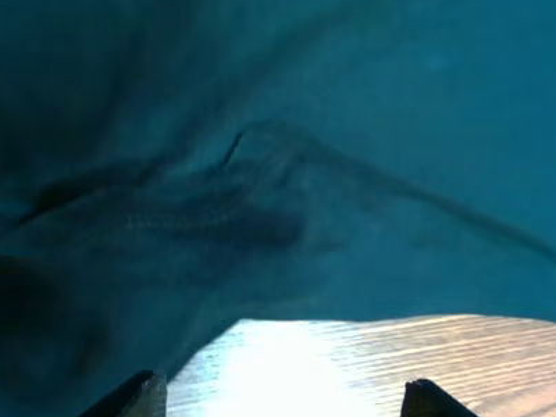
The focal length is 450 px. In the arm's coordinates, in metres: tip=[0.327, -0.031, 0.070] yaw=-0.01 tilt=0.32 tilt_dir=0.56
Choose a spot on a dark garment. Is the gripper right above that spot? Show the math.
Dark garment: pixel (154, 160)
Spot straight below the gripper: (228, 266)
Gap right in the image ≈ -0.023 m
Gap up in the image ≈ 0.041 m
Image right, in the arm's axes = (cos(yaw), sin(yaw)) = (cos(-0.01), sin(-0.01)) = (1.000, -0.010)
Image up, in the arm's axes = (-sin(yaw), cos(yaw)) = (0.010, 1.000)
Move = gap right × image right + gap up × image up = -0.023 × (1.000, -0.010) + 0.041 × (0.010, 1.000) = (-0.023, 0.041) m
New position = tip + move = (0.327, -0.031) + (-0.023, 0.041) = (0.304, 0.010) m
Length of the move = √((-0.023)² + 0.041²) = 0.047 m
Lined up (within 0.02 m)? 0.047 ≥ 0.02, so no
